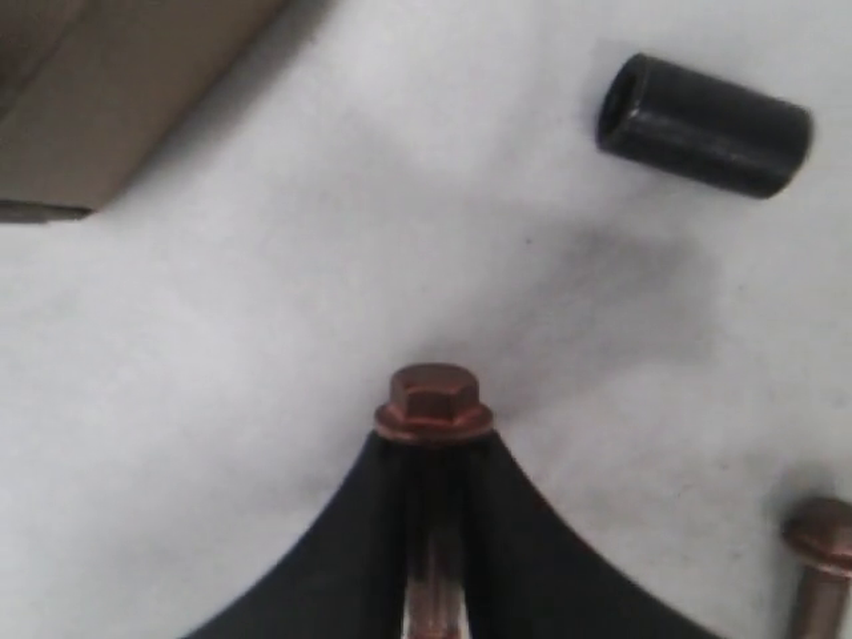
Edge to edge, the loose black sleeve spans 19 millimetres.
The estimate for the length of the loose black sleeve is 39 millimetres.
In camera coordinates, the copper bolt has a depth of 113 millimetres.
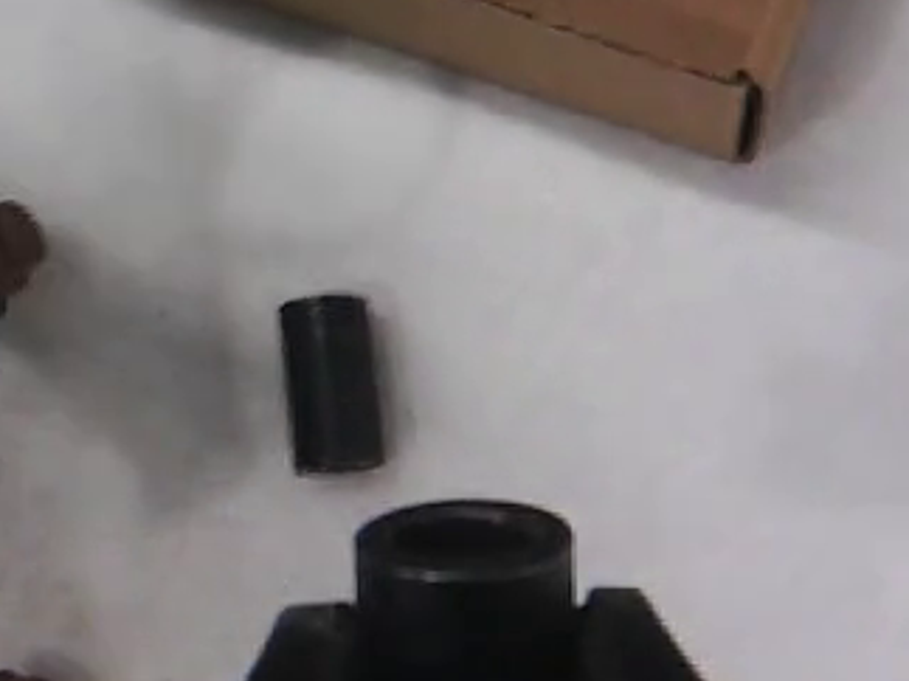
Edge to edge, the loose sleeve spans 18 millimetres.
The estimate for the length of the loose sleeve is 33 millimetres.
In camera coordinates, the loose sleeve has a depth of 258 millimetres.
